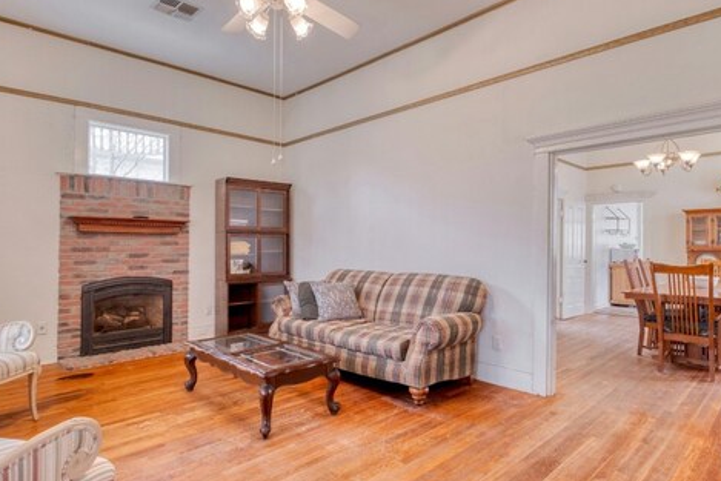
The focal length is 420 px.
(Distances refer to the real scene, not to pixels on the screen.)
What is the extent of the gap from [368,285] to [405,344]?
52.0 inches

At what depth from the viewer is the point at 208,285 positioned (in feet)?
17.6

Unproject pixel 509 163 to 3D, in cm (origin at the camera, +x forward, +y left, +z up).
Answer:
(361, -129, 66)

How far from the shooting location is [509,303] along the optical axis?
3.58m

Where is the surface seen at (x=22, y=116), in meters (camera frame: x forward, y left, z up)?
(4.23, 3.31, 1.21)

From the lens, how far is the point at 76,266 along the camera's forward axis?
4.44m

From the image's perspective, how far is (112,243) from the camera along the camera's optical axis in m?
4.68

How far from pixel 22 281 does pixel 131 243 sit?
103 centimetres

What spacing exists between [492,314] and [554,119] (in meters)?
1.70

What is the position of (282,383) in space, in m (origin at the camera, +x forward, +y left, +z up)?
(2.70, 0.51, -0.93)

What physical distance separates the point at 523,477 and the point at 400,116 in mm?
3554

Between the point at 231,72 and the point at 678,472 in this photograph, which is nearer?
the point at 678,472

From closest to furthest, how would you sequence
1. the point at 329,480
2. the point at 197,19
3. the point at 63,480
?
the point at 63,480 < the point at 329,480 < the point at 197,19

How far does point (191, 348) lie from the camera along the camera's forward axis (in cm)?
342

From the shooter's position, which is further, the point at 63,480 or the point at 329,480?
the point at 329,480

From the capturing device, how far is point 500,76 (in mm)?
3692

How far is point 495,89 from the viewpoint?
372cm

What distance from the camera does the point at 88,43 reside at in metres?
4.60

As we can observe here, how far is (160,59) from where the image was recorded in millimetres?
5010

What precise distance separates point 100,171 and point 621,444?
538 cm

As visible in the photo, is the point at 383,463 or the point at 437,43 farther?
the point at 437,43

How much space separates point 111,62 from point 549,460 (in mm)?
5562

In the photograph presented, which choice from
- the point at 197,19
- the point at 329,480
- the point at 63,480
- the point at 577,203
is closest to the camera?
the point at 63,480
